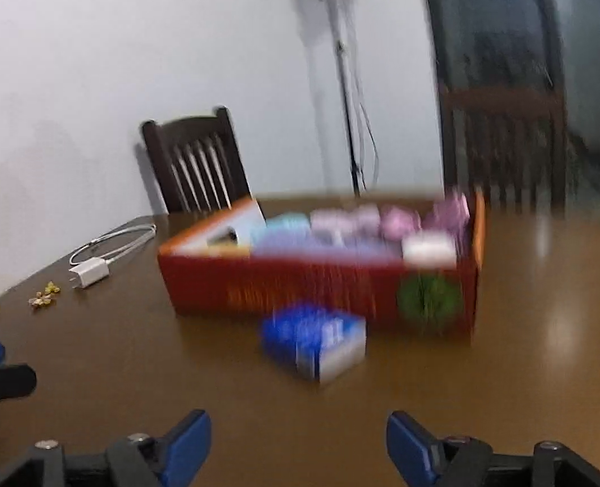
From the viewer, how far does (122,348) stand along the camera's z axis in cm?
40.0

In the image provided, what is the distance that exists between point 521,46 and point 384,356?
198.1 centimetres

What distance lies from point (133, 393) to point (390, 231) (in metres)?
0.33

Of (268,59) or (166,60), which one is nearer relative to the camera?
(166,60)

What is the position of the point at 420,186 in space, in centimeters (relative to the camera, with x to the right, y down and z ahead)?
(58.4, -29.3, 199.9)

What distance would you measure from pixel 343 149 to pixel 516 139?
101.6 cm

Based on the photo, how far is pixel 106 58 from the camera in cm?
88.9

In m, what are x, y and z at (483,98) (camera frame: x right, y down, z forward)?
(0.547, -0.463, 1.142)

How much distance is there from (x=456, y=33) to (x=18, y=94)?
1.84m

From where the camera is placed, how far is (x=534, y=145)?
1.16 m

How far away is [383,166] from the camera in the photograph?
2.02 metres

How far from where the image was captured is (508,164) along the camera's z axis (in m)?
1.25

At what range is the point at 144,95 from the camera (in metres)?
1.02

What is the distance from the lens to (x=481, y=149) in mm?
1267

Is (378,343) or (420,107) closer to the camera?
(378,343)

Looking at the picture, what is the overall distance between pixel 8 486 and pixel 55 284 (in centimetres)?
68.7

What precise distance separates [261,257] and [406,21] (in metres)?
1.80

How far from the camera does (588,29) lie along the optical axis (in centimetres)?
146.7

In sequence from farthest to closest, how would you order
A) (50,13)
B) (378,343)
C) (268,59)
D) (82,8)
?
1. (268,59)
2. (82,8)
3. (50,13)
4. (378,343)

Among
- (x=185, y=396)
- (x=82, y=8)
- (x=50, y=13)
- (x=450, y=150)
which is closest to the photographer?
(x=185, y=396)

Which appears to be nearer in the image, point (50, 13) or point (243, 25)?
point (50, 13)

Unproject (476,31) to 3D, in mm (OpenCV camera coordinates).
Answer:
(830, -1064, 1729)

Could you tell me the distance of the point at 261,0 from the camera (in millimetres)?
1551
